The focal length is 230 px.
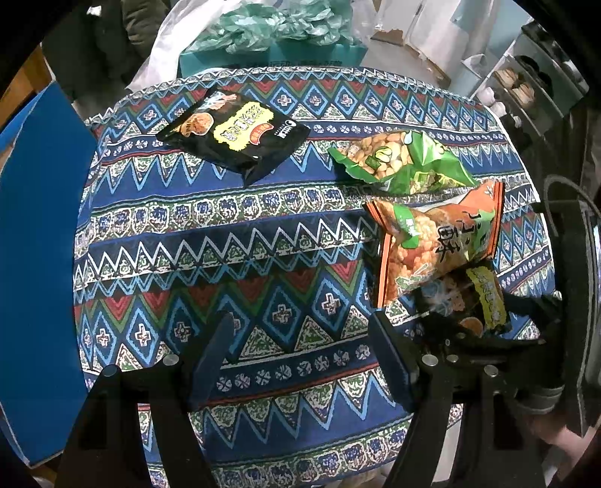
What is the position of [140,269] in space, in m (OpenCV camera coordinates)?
(-0.113, 0.012, 0.136)

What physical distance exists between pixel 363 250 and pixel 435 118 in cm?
23.9

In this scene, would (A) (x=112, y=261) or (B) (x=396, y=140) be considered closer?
(A) (x=112, y=261)

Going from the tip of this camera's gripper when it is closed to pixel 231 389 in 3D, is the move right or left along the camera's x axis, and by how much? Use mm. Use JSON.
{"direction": "left", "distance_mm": 46}

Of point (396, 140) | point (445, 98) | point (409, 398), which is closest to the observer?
point (409, 398)

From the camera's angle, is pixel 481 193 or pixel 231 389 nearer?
pixel 231 389

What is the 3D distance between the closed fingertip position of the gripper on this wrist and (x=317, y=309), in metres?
0.034

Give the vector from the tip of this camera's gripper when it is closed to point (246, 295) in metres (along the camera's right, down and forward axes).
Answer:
(-0.036, -0.005, 0.025)

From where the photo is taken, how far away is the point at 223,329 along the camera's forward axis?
3.88 inches

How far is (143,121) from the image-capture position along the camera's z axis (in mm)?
164

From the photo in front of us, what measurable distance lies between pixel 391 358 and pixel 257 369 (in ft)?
0.315

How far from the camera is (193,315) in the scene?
14.0 centimetres

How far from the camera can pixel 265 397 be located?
133 mm

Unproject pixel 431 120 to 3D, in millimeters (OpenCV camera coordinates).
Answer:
(179, -180, 238)

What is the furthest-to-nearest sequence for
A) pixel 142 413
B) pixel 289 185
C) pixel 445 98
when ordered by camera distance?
pixel 445 98 > pixel 289 185 > pixel 142 413

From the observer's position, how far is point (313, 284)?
0.167m

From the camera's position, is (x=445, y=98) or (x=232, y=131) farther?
(x=445, y=98)

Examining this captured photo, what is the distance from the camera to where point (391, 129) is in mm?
222

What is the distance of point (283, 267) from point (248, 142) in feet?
0.329

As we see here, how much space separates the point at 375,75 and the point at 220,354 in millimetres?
334

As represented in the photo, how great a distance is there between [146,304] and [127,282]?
23 millimetres

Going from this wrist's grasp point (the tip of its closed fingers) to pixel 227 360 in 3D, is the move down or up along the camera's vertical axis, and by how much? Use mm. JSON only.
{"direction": "down", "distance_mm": 38}

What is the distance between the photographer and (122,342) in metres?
0.117

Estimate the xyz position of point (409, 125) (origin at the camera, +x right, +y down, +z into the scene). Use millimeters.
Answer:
(137, -158, 230)

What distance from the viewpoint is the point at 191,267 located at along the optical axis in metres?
0.150

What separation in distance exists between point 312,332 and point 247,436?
91 millimetres

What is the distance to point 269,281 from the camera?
0.531 feet
